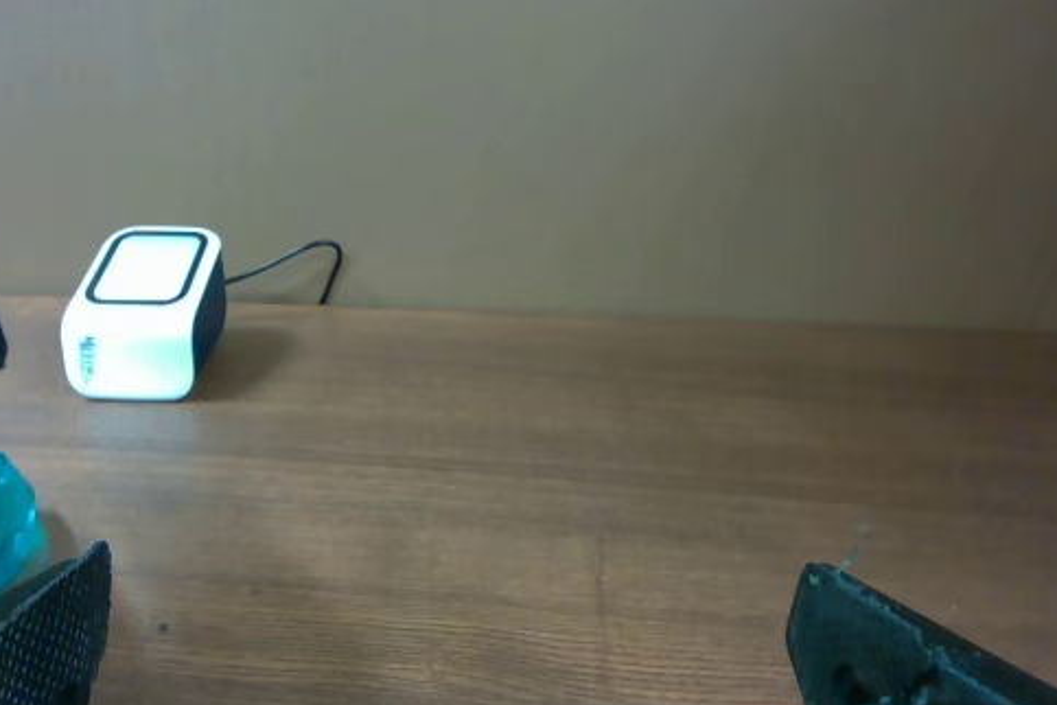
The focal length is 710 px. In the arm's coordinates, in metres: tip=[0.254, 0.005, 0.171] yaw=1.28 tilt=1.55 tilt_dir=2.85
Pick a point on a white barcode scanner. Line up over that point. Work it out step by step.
White barcode scanner: at (145, 311)
Where the gripper would land: below the picture
Gap right in the picture ≈ -0.202 m
Gap up in the picture ≈ 0.362 m
Picture right, in the arm's axes = (cos(yaw), sin(yaw)) = (cos(1.28), sin(1.28)) = (0.287, 0.958)
Picture up, in the arm's axes = (-sin(yaw), cos(yaw)) = (-0.958, 0.287)
Move = gap right * picture right + gap up * picture up = -0.202 * (0.287, 0.958) + 0.362 * (-0.958, 0.287) = (-0.405, -0.090) m
New position = tip + move = (0.254, 0.005) + (-0.405, -0.090) = (-0.151, -0.085) m
Length of the move = sqrt((-0.405)^2 + (-0.090)^2) = 0.415 m
Lined up before moving (within 0.02 m)? 0.415 >= 0.02, so no
